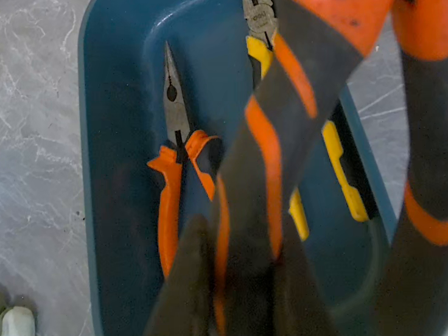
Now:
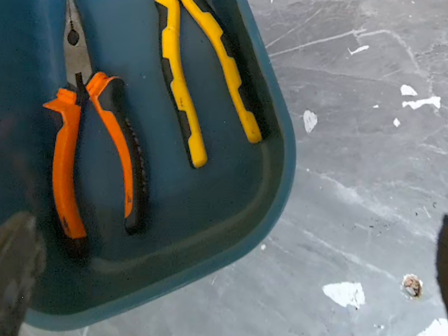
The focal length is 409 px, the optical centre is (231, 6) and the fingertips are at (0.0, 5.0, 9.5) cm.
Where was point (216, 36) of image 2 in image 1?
[312, 96]
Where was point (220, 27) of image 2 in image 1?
[317, 85]
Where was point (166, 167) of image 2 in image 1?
[266, 238]
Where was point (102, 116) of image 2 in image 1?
[200, 178]
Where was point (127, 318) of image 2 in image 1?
out of view
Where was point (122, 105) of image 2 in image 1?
[220, 166]
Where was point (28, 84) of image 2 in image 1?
[136, 135]
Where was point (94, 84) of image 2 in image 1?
[192, 144]
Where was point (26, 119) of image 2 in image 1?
[134, 174]
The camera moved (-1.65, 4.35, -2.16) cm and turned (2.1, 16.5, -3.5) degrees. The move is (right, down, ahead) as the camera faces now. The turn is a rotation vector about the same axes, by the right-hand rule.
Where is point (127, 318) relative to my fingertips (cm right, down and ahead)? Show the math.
In image 1: out of view, so can't triangulate
Depth by eye ≈ 23.6 cm
Right of the camera ≈ -6.0 cm
Down from the camera ≈ 16.9 cm
Offset = (right, down, depth) - fingertips = (-6.0, 16.9, 23.6) - (0.0, 5.0, 9.5) = (-6.0, 11.9, 14.1) cm
Is that point where the fingertips would close? no
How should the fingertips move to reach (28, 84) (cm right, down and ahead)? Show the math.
In image 1: (136, 135)
Lens distortion: small
With the camera's turn undone = (136, 135) rotated by (-2.1, -16.5, 3.5) degrees = (-13, 158)
Parallax in y = 158 - 84 = 74 px
Pixels from centre = 158 - 6 = 152 px
Depth = (focal length × move down - pixels from centre × move ahead) / parallax = (409 × 4.35 - 152 × (-2.16)) / 74 = (1779.15 - (-328.32)) / 74 = 2107.47 / 74 = 28.5 cm
Right of the camera ≈ -14.2 cm
Down from the camera ≈ 5.1 cm
Offset = (right, down, depth) - fingertips = (-14.2, 5.1, 28.5) - (0.0, 5.0, 9.5) = (-14.2, 0.1, 19.0) cm
Is that point where the fingertips would close? no
